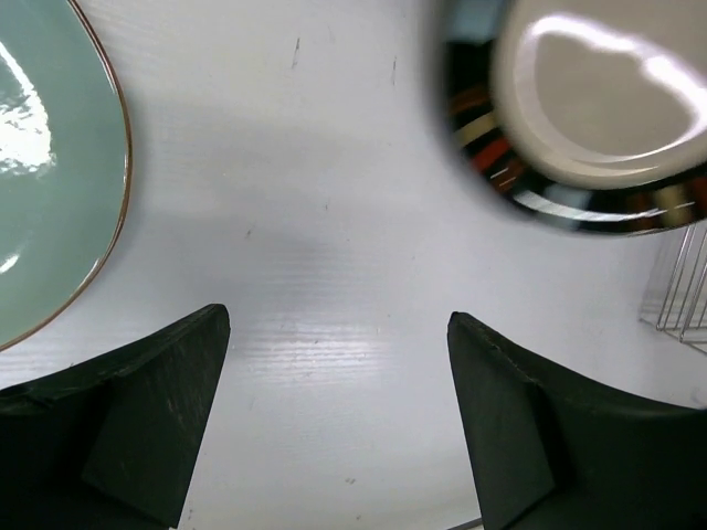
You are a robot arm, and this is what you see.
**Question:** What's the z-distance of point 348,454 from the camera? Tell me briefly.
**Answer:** Estimated at 0.326 meters.

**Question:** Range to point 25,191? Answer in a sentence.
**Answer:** It's about 0.187 meters away.

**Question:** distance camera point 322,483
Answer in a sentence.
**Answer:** The depth is 0.320 meters.

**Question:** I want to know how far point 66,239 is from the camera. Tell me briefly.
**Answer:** About 0.192 meters.

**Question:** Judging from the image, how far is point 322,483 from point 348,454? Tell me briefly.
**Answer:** 0.028 meters

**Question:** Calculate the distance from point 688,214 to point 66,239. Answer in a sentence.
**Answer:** My estimate is 0.369 meters.

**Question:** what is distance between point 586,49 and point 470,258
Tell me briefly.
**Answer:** Roughly 0.157 meters in a straight line.

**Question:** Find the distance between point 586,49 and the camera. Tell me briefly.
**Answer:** Depth: 0.270 meters.

